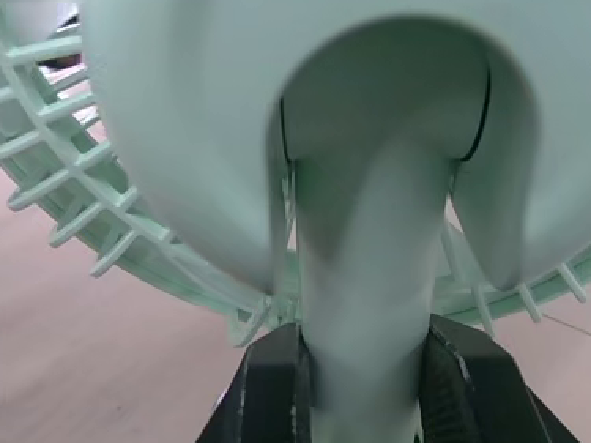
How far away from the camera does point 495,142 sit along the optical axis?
0.061 m

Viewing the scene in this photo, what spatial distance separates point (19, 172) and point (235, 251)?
0.048 m

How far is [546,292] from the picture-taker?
106mm

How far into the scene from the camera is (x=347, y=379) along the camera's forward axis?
3.30 inches

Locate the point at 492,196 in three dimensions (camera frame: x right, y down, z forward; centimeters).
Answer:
(2.0, -0.2, 6.3)

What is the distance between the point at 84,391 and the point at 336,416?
20.4 centimetres

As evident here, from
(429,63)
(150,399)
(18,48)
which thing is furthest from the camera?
(150,399)

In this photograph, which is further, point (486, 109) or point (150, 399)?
point (150, 399)

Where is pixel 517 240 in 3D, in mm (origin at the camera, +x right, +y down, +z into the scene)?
(22, 2, 61)

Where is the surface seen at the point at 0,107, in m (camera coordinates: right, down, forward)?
(-0.041, -0.016, 0.089)

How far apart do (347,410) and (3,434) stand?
0.696ft

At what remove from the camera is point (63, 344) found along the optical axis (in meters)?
0.290

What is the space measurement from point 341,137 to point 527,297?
0.192 ft

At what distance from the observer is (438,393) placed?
7.5 centimetres

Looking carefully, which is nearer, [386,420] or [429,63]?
[429,63]

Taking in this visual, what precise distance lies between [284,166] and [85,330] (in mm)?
259

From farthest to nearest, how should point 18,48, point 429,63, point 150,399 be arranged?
point 150,399, point 18,48, point 429,63

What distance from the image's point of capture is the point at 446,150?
0.215ft

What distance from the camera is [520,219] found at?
0.060 m

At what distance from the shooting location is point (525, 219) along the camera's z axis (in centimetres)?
6.0

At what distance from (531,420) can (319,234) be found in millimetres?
31

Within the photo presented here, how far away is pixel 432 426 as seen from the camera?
0.080 meters

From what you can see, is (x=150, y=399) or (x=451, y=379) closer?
(x=451, y=379)
